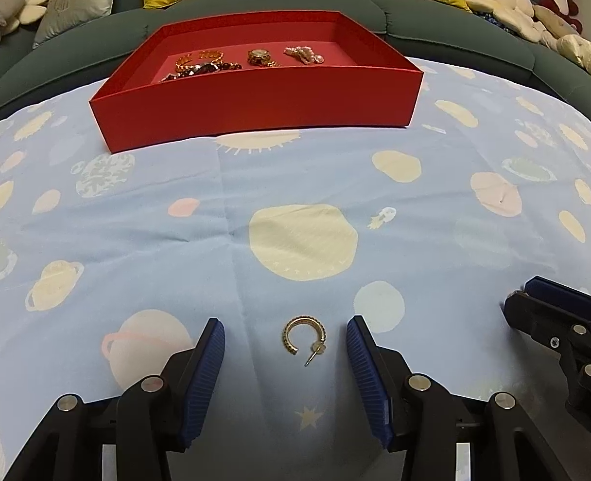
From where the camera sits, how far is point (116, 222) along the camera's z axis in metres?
0.158

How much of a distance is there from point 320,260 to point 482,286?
0.089 meters

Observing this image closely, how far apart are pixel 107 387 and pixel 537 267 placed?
245 mm

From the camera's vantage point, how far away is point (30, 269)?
0.441 ft

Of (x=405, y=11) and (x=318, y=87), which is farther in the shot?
(x=405, y=11)

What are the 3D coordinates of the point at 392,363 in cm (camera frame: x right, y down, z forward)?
(3.1, 3.9, 8.7)

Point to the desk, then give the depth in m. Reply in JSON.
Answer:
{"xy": [91, 236], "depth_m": 0.151}

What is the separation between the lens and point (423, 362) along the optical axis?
115mm

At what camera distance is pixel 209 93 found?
0.177 metres

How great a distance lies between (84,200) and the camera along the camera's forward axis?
169 millimetres

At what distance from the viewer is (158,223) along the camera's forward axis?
157 millimetres

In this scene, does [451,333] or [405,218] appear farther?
[405,218]

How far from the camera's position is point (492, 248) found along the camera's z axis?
0.152 m

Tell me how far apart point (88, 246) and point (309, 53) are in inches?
11.25

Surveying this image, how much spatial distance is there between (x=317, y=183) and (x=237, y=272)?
73 millimetres

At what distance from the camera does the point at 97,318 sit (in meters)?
0.122

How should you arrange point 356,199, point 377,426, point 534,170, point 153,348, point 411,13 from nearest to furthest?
point 377,426 → point 153,348 → point 356,199 → point 534,170 → point 411,13

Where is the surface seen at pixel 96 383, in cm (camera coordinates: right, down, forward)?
(-8.9, 6.4, 10.2)
